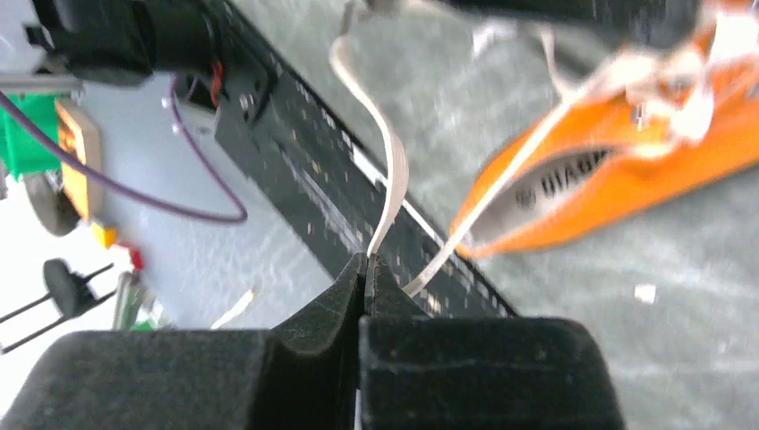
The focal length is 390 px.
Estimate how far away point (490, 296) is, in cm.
27.9
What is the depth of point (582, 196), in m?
0.180
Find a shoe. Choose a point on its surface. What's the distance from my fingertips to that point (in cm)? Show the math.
Where the fingertips would meet: at (371, 262), depth ≈ 14.9 cm
Shoe: at (628, 152), depth ≈ 15.5 cm
Forward = object depth - fingertip depth = 15.5 - 14.9 = 0.6 cm
Right of the fingertips ≈ 10.3 cm
Down from the fingertips ≈ -4.3 cm
Distance = √(forward² + right² + down²) = √(0.6² + 10.3² + (-4.3)²) = 11.2 cm
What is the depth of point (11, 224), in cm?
204.0
